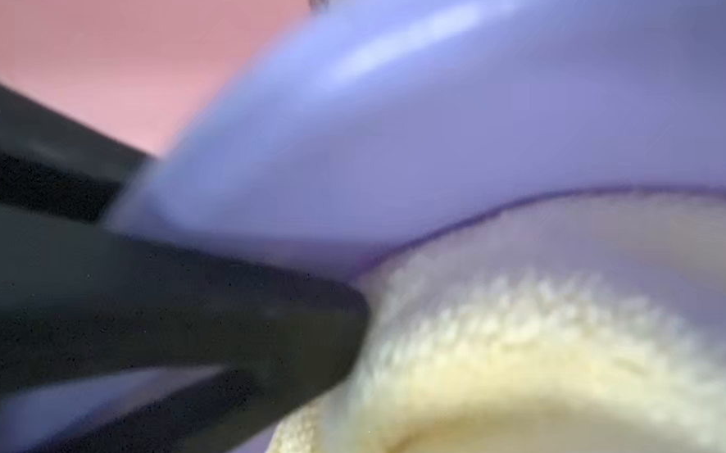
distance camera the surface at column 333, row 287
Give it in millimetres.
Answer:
roughly 77 millimetres
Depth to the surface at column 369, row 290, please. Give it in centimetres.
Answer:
roughly 8.4 centimetres
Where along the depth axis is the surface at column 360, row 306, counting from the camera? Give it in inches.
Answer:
roughly 3.1 inches
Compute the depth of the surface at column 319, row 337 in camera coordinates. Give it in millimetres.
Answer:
roughly 75 millimetres
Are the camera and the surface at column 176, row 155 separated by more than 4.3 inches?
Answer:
no
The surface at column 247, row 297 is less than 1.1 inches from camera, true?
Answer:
no
